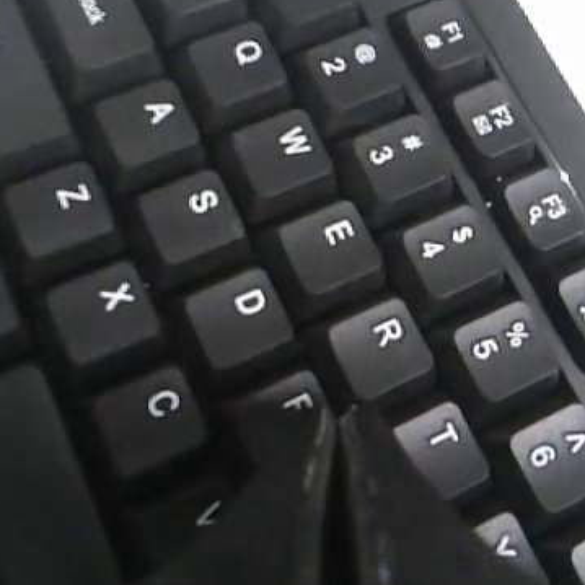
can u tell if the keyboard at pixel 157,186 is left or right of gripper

Left

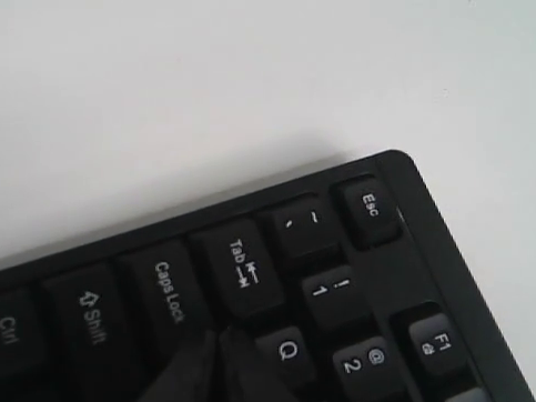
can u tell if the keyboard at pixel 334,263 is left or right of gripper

Right

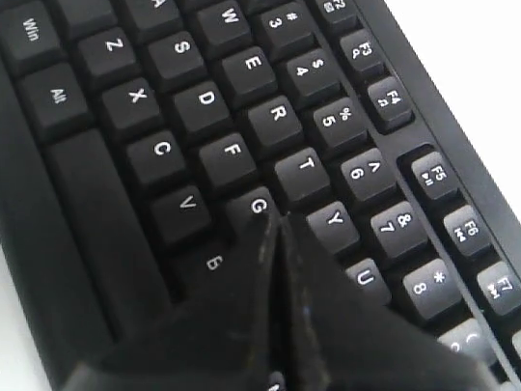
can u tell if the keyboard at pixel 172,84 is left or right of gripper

Left

